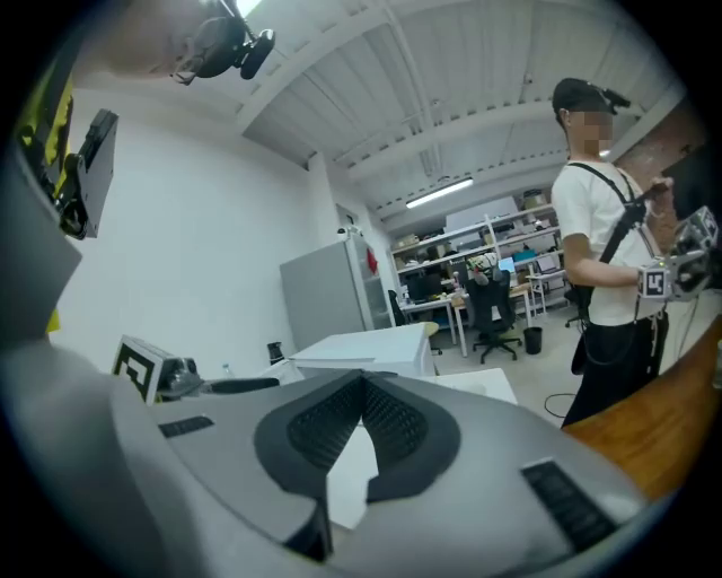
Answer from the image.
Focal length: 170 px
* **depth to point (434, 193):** 250.4 cm
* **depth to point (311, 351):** 59.1 cm
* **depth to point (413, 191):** 318.7 cm
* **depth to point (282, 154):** 160.1 cm
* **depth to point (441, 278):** 340.0 cm
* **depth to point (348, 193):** 202.7 cm
